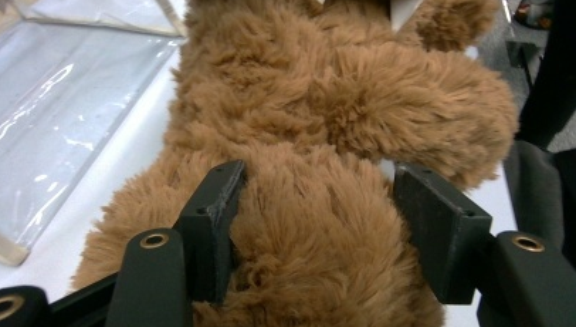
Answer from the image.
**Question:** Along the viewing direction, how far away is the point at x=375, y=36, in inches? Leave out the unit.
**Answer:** 5.6

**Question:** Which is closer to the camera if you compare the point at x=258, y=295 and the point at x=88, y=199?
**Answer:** point at x=258, y=295

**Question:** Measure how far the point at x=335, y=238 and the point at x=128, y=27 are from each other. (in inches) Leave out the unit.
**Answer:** 13.6

